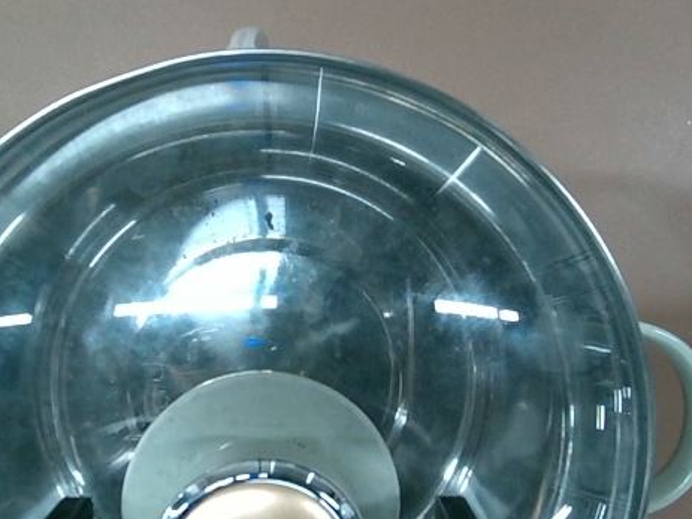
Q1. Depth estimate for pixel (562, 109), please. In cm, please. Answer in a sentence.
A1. In this image, the depth of pixel (562, 109) is roughly 32.1 cm.

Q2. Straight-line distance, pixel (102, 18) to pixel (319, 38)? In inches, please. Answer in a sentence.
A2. Pixel (102, 18) and pixel (319, 38) sit about 4.3 in from each other.

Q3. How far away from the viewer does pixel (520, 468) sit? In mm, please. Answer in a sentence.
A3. Pixel (520, 468) appears at a camera distance of 197 mm.

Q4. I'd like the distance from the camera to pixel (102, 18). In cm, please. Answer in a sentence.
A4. Pixel (102, 18) sits 28.8 cm from the camera.

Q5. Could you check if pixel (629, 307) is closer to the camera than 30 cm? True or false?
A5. true

